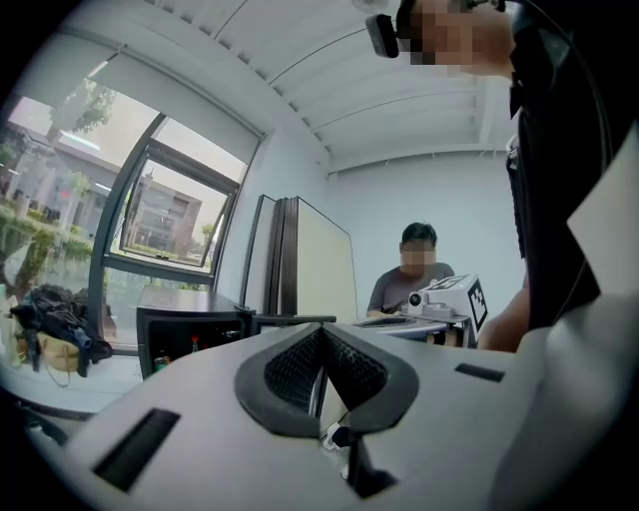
From the lens, the point at (256, 326) is about 47.2 cm away.
The point at (397, 237) sits 141.1 cm from the camera.
Of the point at (407, 202) and the point at (206, 287), the more remote from the camera is the point at (407, 202).
When the point at (282, 312) and the point at (457, 228) are compared by camera distance, the farther is the point at (457, 228).
The vector from the point at (282, 312) to the point at (206, 287) has a length of 73.2 cm.
From the lens, the point at (444, 212) is about 120.5 cm away.
